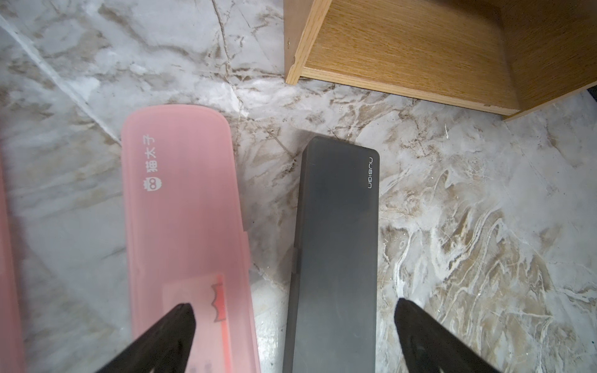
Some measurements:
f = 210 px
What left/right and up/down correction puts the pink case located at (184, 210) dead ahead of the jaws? 7.7 cm left and 1.3 cm up, then it's aligned.
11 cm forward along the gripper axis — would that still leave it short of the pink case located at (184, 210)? Nope.
